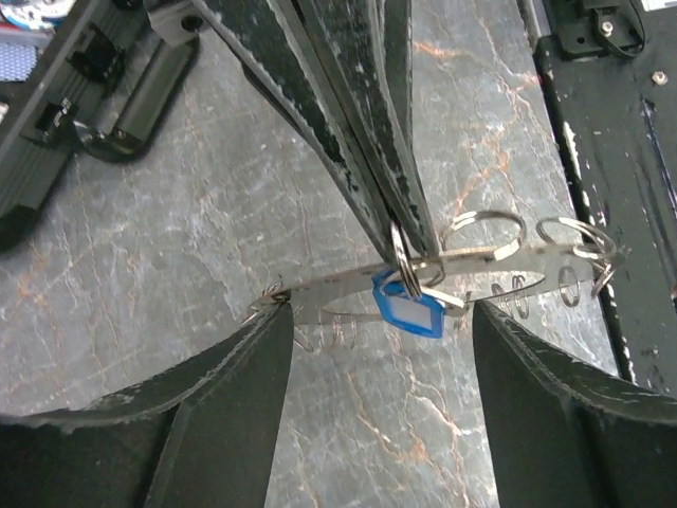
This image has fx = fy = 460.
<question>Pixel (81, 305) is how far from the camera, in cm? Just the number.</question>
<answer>34.8</answer>
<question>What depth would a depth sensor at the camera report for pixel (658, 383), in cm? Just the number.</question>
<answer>26.9</answer>
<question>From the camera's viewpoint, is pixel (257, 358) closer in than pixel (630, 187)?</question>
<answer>yes</answer>
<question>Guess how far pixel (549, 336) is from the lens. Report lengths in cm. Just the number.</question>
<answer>28.8</answer>
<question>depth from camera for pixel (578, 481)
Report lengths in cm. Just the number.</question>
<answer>6.4</answer>
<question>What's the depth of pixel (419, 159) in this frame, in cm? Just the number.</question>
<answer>33.6</answer>
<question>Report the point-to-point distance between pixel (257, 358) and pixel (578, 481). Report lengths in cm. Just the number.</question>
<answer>7.1</answer>
